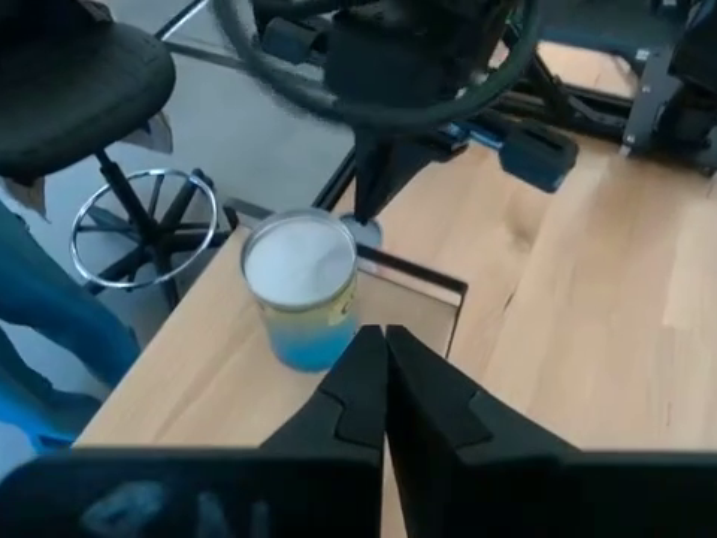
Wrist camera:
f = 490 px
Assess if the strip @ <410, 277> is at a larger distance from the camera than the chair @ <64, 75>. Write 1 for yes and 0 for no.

0

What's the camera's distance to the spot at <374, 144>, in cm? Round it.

The camera is separated from the spot at <374, 144> by 28 cm.

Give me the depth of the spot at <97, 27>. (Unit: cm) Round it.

The depth of the spot at <97, 27> is 103 cm.

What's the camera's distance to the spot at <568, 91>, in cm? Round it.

The range from the camera to the spot at <568, 91> is 65 cm.

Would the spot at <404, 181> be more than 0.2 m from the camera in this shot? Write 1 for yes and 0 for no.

1

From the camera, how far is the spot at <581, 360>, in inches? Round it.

From the lens, the spot at <581, 360> is about 19 in away.

